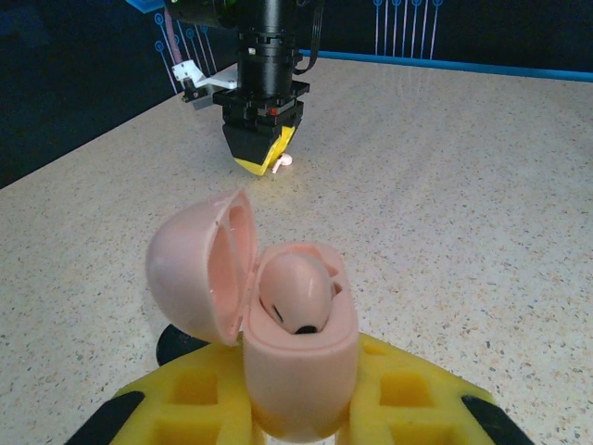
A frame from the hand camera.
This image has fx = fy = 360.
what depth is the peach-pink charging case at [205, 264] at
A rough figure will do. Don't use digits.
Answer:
Five centimetres
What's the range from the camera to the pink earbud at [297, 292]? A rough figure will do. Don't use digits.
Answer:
Six centimetres
